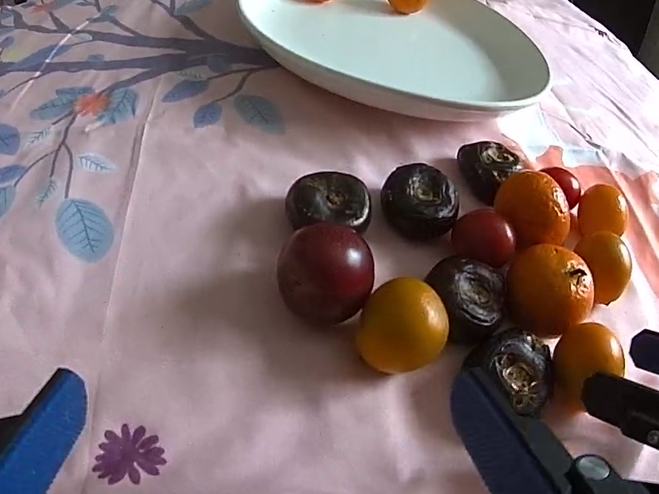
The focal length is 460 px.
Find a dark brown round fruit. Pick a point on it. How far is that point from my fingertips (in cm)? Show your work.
Where the fingertips would meet: pixel (265, 360), depth ≈ 13.1 cm
Dark brown round fruit: pixel (326, 264), depth ≈ 16.8 cm
Forward = object depth - fingertip depth = 16.8 - 13.1 = 3.7 cm
Right of the fingertips ≈ 2.2 cm
Down from the fingertips ≈ -2.6 cm
Total distance = sqrt(forward^2 + right^2 + down^2) = sqrt(3.7^2 + 2.2^2 + (-2.6)^2) = 5.0 cm
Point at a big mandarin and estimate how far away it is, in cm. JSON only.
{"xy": [548, 281], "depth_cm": 17.0}
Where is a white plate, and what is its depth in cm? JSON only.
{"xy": [449, 61], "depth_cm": 33.1}
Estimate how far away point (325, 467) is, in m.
0.148
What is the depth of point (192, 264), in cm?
20.3
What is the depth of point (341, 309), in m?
0.171
